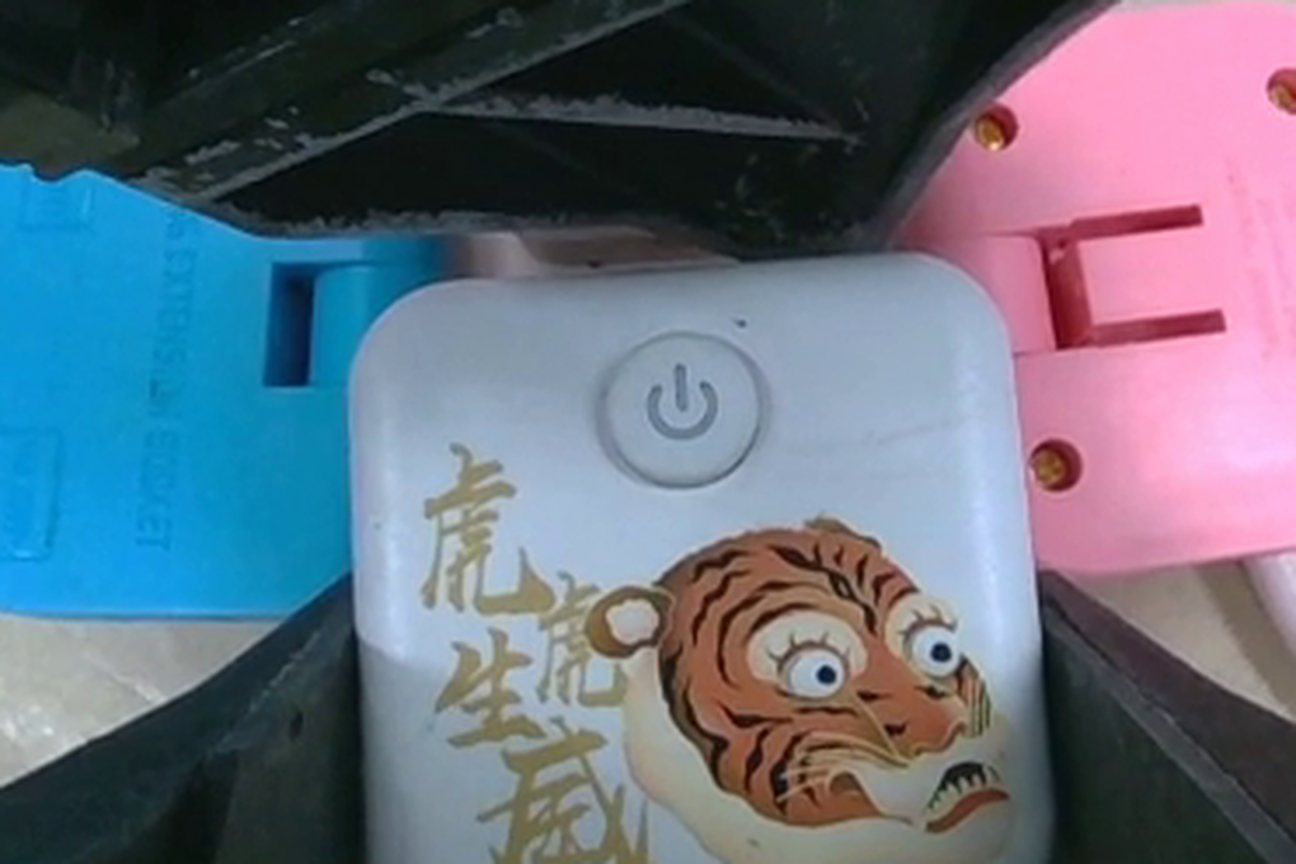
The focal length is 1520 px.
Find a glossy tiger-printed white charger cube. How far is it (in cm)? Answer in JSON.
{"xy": [698, 625], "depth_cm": 11.9}
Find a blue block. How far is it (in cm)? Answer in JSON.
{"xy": [134, 433], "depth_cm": 16.4}
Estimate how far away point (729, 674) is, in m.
0.118
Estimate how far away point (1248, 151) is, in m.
0.173
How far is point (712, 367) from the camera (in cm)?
12.2
